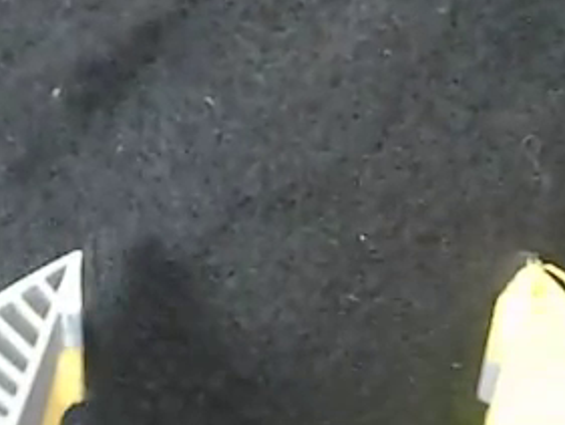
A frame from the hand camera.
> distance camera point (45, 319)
11.0 cm
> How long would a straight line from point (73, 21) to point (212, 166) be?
2.8 cm
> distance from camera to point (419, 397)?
13.1 cm
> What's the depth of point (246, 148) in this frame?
12.7 cm
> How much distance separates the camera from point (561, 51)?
13.0 cm
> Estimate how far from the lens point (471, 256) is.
13.0 cm
